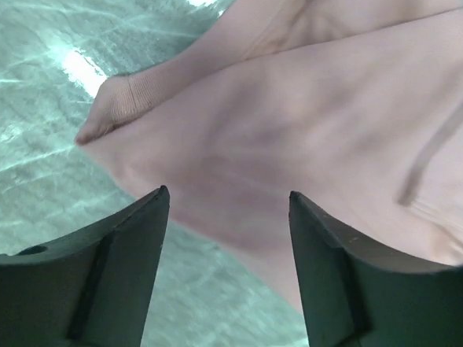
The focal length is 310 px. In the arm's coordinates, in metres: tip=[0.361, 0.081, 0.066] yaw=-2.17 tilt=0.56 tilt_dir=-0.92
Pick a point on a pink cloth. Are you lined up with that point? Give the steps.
Pink cloth: pixel (338, 87)
Spot straight below the gripper: (216, 160)
Error right in the picture ≈ 0.075 m
Error up in the picture ≈ 0.046 m
Picture right, in the arm's axes = (cos(yaw), sin(yaw)) = (cos(-2.17), sin(-2.17)) = (-0.564, -0.826)
Picture up, in the arm's axes = (-sin(yaw), cos(yaw)) = (0.826, -0.564)
Move = error right × picture right + error up × picture up = 0.075 × (-0.564, -0.826) + 0.046 × (0.826, -0.564) = (-0.004, -0.088) m
Goal = tip + move = (0.361, 0.081) + (-0.004, -0.088) = (0.357, -0.007) m
Length of the move = √((-0.004)² + (-0.088)²) = 0.088 m
Lined up (within 0.02 m)? 0.088 ≥ 0.02, so no
